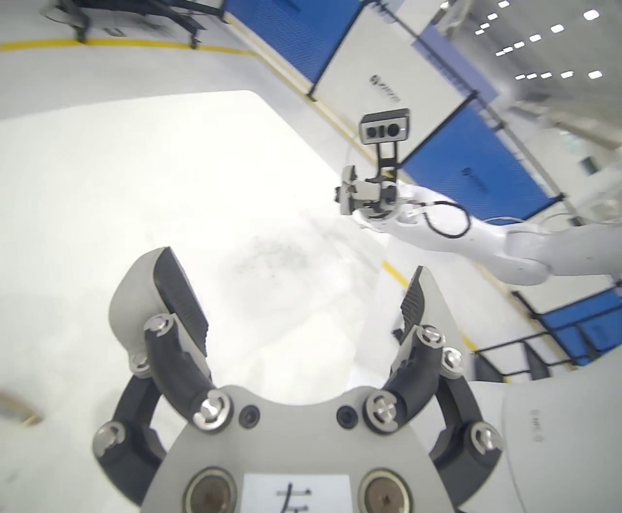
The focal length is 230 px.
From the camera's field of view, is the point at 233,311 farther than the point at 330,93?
No

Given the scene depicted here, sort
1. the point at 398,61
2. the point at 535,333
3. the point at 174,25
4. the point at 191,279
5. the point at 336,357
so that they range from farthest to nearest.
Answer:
the point at 535,333, the point at 398,61, the point at 174,25, the point at 336,357, the point at 191,279

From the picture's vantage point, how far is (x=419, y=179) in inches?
121.65

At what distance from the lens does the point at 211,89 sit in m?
1.828

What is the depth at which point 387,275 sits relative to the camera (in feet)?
6.647

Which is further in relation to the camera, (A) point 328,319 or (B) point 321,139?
(B) point 321,139

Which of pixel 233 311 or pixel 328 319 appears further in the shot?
pixel 328 319

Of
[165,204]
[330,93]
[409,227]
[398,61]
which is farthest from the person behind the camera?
[330,93]

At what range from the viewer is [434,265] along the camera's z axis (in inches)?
102.39

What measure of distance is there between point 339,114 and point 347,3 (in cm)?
106.1

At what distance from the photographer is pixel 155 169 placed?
0.351 m

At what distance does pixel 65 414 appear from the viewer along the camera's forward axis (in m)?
0.182

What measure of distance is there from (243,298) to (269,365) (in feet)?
0.320

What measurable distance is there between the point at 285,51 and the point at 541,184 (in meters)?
3.441

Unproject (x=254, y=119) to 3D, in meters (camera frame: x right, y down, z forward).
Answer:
(-0.121, -0.355, 0.586)

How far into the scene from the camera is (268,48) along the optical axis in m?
2.724

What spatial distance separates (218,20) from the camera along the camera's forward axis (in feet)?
8.729

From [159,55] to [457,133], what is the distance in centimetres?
308.1

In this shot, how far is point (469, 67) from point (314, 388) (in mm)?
4241

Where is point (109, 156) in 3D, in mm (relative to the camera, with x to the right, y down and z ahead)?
(-277, -146, 318)

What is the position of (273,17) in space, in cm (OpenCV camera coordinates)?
(-32.5, -274.8, 248.6)

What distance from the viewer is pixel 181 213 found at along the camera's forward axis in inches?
13.45

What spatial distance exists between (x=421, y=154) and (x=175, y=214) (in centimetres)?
333.5
